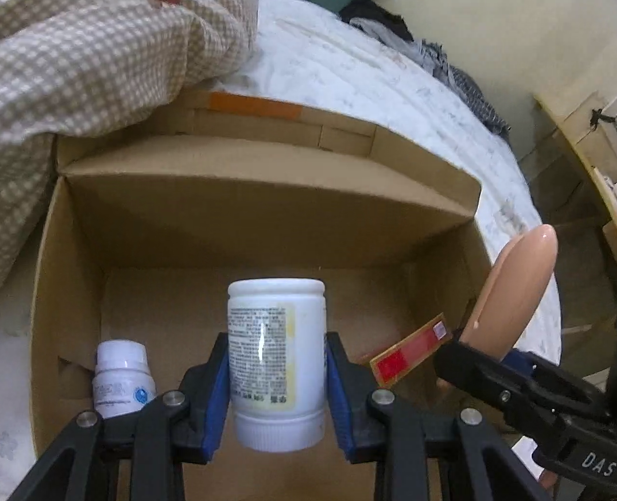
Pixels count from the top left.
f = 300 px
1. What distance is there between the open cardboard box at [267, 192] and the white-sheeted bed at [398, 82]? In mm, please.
Close to 592 mm.
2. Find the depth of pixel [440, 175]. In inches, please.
It's 10.1 in away.
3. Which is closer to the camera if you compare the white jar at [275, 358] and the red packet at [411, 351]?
The white jar is closer to the camera.
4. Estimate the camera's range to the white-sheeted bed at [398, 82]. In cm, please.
Roughly 57.3 cm from the viewpoint.
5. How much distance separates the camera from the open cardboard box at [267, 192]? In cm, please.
Its depth is about 15.1 cm.
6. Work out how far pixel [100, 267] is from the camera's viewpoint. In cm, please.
Looks like 16.9 cm.
